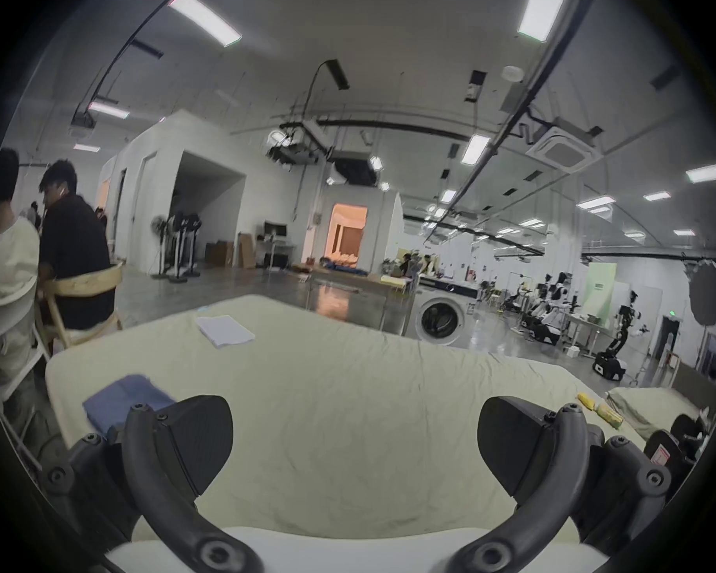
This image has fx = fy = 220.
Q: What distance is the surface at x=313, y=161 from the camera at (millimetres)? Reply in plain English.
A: The distance between the lens and the surface at x=313, y=161 is 5876mm.
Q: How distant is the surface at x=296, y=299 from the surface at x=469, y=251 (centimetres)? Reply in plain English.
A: The distance from the surface at x=469, y=251 to the surface at x=296, y=299 is 657.8cm.
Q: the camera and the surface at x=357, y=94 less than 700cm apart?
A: yes
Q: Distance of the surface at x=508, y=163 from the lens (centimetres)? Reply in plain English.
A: The depth of the surface at x=508, y=163 is 584.8cm.
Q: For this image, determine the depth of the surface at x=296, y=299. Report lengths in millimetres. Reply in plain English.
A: The camera is separated from the surface at x=296, y=299 by 3568mm.
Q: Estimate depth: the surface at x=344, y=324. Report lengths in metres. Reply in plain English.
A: The depth of the surface at x=344, y=324 is 1.098m.
